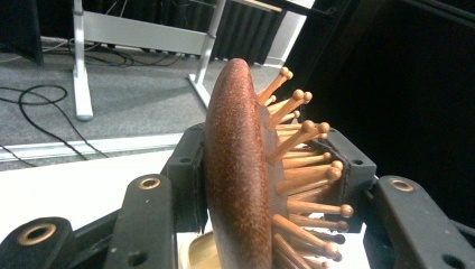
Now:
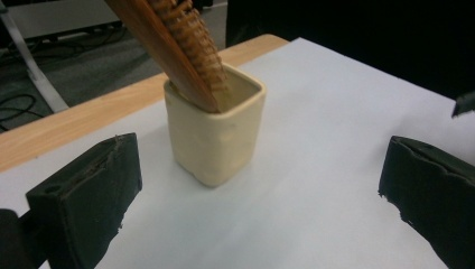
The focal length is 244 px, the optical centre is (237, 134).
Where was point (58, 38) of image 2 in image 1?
[116, 46]
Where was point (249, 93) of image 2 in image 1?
out of view
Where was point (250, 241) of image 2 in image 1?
out of view
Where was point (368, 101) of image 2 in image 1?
out of view
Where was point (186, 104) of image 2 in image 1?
out of view
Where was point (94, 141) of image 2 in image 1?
hidden
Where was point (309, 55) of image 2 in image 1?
hidden
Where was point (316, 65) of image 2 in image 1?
hidden
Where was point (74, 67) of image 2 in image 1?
[116, 77]
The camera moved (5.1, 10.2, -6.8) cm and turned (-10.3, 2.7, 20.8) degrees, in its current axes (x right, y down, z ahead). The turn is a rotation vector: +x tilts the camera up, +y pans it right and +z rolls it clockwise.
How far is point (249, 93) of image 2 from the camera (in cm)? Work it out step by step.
In image 1: out of view, so can't triangulate
Estimated depth ≈ 26.4 cm
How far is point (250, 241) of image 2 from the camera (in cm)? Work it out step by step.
In image 1: out of view, so can't triangulate
Estimated depth ≈ 24.2 cm
